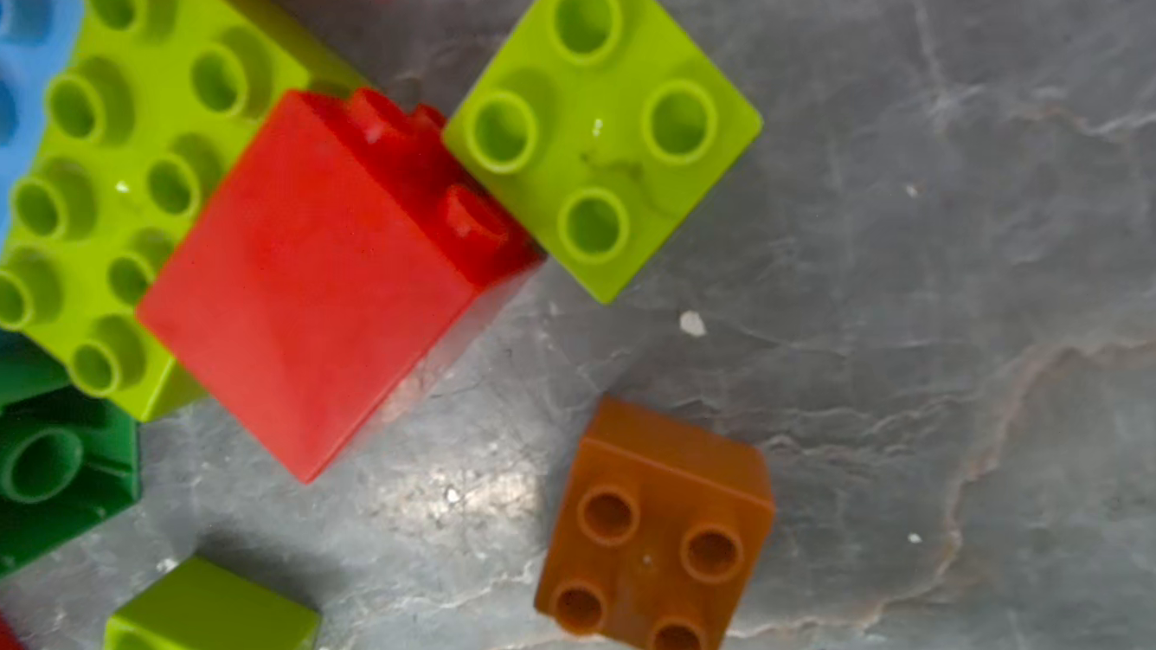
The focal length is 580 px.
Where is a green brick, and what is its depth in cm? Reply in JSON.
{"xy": [603, 125], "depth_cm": 7.5}
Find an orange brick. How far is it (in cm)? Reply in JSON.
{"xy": [667, 506], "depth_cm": 8.8}
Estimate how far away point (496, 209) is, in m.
0.082
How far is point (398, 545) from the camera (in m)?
0.121
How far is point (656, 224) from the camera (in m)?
0.078
